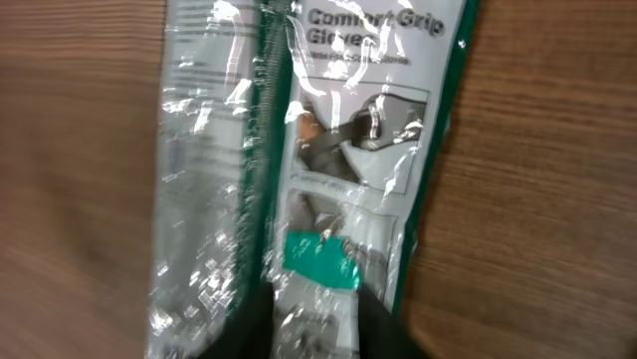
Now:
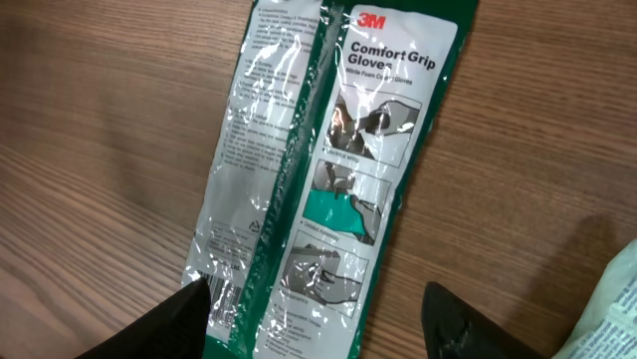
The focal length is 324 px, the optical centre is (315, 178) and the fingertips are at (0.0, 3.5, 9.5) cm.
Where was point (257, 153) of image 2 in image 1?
[208, 188]
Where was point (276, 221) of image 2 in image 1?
[248, 277]
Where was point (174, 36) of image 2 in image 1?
[90, 41]
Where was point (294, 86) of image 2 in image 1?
[239, 89]
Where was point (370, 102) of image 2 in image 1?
[350, 99]
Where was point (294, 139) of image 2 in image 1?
[251, 164]
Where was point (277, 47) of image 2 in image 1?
[209, 36]
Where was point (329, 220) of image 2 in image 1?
[319, 274]
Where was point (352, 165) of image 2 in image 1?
[338, 194]
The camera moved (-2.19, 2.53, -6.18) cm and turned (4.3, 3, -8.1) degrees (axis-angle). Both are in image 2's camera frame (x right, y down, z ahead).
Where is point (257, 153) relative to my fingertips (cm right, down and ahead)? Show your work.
Match in image 1: (208, 188)
Lens distortion: small
With the camera's turn undone = (208, 188) rotated by (-4.3, -3, 8.1) degrees = (186, 196)
Disparity in x = 186 − 257 = -71 px
Pixels from centre = 186 − 315 = -129 px
Depth = (focal length × move right − pixels from centre × move ahead) / disparity = (324 × (-2.19) − (-129) × (-6.18)) / (-71) = (-709.56 − 797.22) / (-71) = -1506.78 / (-71) = 21.2 cm
Right of the camera = (x − centre x) × depth / focal length = (257 − 315) × 21.2 / 324 = -3.8 cm
Down from the camera = (y − centre y) × depth / focal length = (153 − 178) × 21.2 / 324 = -1.6 cm
From the fingertips = (right, down, depth) − fingertips = (-3.8, -1.6, 21.2) − (0.0, 3.5, 9.5) = (-3.8, -5.1, 11.7) cm
Between the fingers? no
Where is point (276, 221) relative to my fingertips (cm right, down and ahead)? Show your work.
Match in image 1: (248, 277)
Lens distortion: small
With the camera's turn undone = (248, 277) rotated by (-4.3, -3, 8.1) degrees = (213, 294)
Disparity in y = 294 − 221 = 73 px
Pixels from centre = 294 − 178 = 116 px
Depth = (focal length × move down − pixels from centre × move ahead) / disparity = (324 × 2.53 − 116 × (-6.18)) / 73 = (819.72 − (-716.88)) / 73 = 1536.6 / 73 = 21.0 cm
Right of the camera = (x − centre x) × depth / focal length = (276 − 315) × 21.0 / 324 = -2.5 cm
Down from the camera = (y − centre y) × depth / focal length = (221 − 178) × 21.0 / 324 = 2.8 cm
From the fingertips = (right, down, depth) − fingertips = (-2.5, 2.8, 21.0) − (0.0, 3.5, 9.5) = (-2.5, -0.7, 11.5) cm
Between the fingers? no
